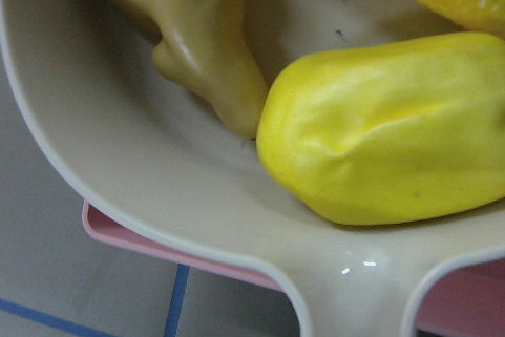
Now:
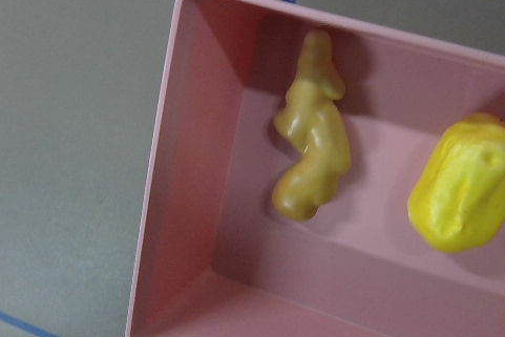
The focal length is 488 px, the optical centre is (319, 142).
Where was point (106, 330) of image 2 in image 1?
[62, 285]
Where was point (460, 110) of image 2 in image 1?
out of view
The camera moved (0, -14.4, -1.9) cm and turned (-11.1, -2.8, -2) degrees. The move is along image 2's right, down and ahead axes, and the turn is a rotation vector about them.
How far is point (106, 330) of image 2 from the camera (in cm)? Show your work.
Same point in image 1: (62, 285)
Lens distortion: small
Corrected for the turn = (62, 285) rotated by (11.1, 2.8, 2) degrees = (97, 177)
Parallax in y = 177 - 330 = -153 px
Pixels from centre = 177 - 142 = 35 px
Depth = (focal length * move down - pixels from centre * move ahead) / parallax = (488 * (-14.4) - 35 * (-1.9)) / (-153) = (-7027.2 - (-66.5)) / (-153) = -6960.7 / (-153) = 45.5 cm
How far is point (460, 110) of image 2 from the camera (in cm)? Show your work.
Same point in image 1: out of view, so can't triangulate
Depth by eye ~ 33.1 cm
